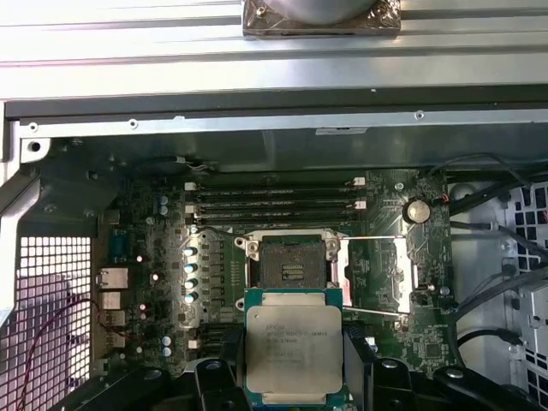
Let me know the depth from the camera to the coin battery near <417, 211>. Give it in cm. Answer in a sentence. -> That's 29.9 cm.
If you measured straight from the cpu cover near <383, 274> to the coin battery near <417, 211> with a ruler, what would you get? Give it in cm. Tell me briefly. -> 6.3 cm
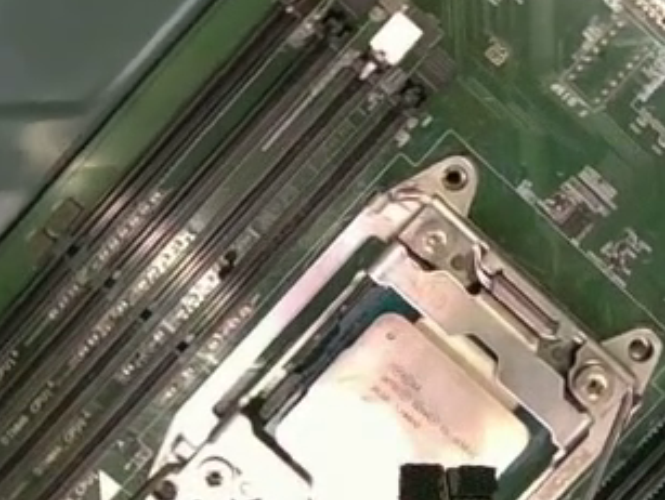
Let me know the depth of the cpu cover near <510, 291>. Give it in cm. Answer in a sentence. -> That's 17.9 cm.
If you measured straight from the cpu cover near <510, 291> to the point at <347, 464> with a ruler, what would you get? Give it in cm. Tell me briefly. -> 5.0 cm
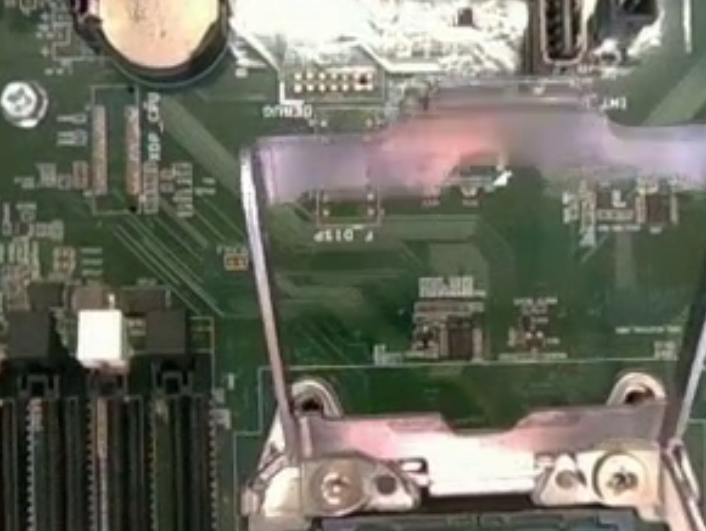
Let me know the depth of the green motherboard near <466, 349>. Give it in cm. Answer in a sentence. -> That's 16.2 cm.
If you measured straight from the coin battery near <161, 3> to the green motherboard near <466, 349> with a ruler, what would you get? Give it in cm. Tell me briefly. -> 7.5 cm
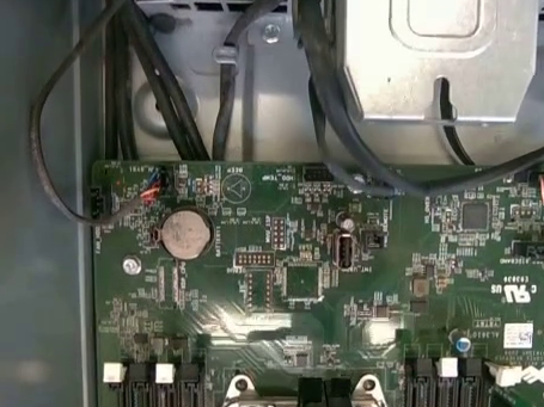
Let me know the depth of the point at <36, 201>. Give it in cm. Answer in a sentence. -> That's 16.3 cm.
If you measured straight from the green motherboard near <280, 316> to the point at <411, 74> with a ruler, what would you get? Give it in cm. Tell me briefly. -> 12.3 cm
